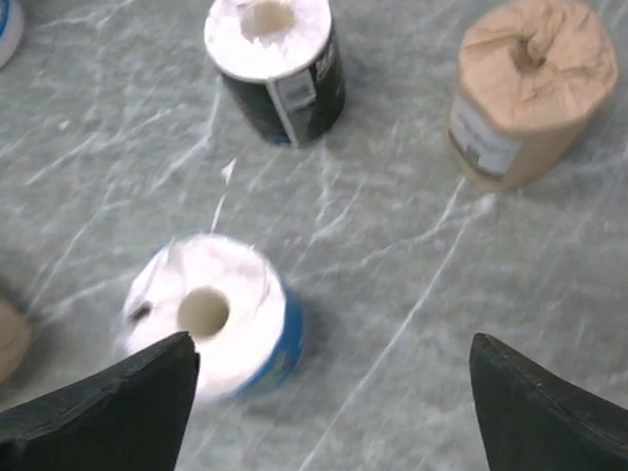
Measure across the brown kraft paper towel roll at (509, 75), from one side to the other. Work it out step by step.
Actual size ≈ 10.3 cm
Edges: (464, 38), (579, 132)
Apparent size = √((579 − 464)² + (132 − 38)²) = 149 px
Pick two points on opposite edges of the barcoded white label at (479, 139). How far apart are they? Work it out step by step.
Actual size ≈ 5.8 cm
Edges: (451, 118), (511, 164)
Apparent size = √((511 − 451)² + (164 − 118)²) = 76 px
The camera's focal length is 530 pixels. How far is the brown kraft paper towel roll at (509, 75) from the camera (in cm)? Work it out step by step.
Distance = focal length × actual size ÷ apparent size = 530 × 10.3 ÷ 149 = 36.6 cm
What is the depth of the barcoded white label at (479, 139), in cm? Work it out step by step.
Distance = focal length × actual size ÷ apparent size = 530 × 5.8 ÷ 76 = 40.4 cm
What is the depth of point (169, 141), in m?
0.496
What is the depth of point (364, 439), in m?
0.419
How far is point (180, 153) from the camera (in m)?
0.492
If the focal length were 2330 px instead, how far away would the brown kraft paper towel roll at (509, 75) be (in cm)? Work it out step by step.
Distance = focal length × actual size ÷ apparent size = 2330 × 10.3 ÷ 149 = 161.1 cm
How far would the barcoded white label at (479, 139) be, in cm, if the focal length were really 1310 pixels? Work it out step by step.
Distance = focal length × actual size ÷ apparent size = 1310 × 5.8 ÷ 76 = 100.0 cm
